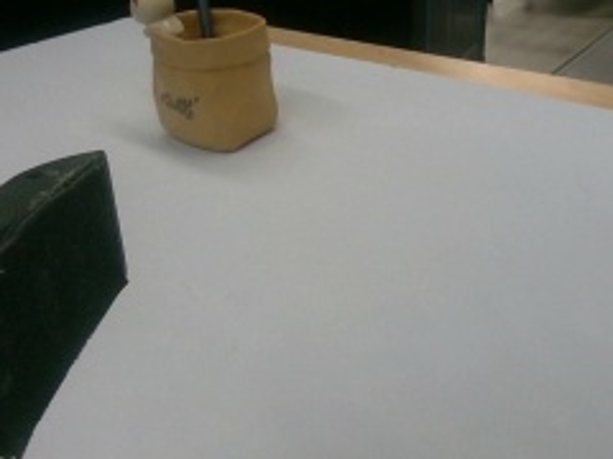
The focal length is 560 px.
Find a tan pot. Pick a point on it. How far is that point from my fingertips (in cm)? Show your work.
Where the fingertips would meet: at (400, 215), depth ≈ 11.2 cm
Tan pot: at (215, 105), depth ≈ 35.2 cm
Ahead = object depth - fingertip depth = 35.2 - 11.2 = 24.0 cm
Right of the fingertips ≈ -9.8 cm
Down from the fingertips ≈ -5.6 cm
Distance = sqrt(ahead^2 + right^2 + down^2) = sqrt(24.0^2 + (-9.8)^2 + (-5.6)^2) = 26.5 cm
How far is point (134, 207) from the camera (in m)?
0.317
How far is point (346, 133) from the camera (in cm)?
38.6
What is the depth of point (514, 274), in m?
0.252
